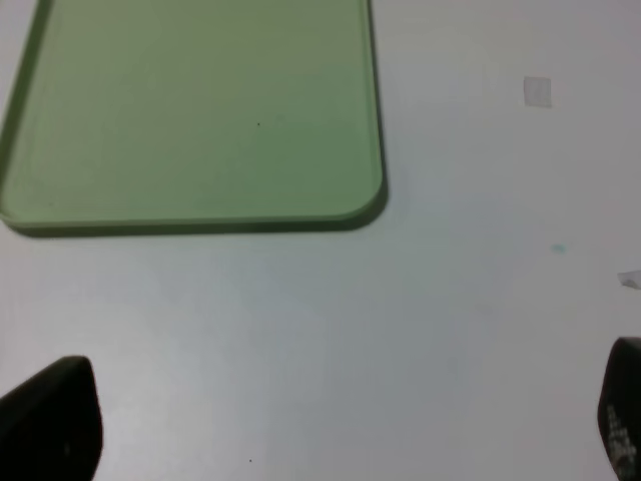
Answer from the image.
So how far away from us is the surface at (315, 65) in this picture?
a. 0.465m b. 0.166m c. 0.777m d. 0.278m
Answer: a
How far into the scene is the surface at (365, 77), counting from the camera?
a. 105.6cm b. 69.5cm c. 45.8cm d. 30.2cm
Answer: c
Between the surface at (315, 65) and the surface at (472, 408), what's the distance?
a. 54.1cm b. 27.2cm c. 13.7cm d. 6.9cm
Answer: b
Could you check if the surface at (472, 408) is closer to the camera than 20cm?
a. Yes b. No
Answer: b
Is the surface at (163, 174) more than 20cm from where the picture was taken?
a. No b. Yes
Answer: b
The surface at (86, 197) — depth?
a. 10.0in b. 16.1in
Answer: b
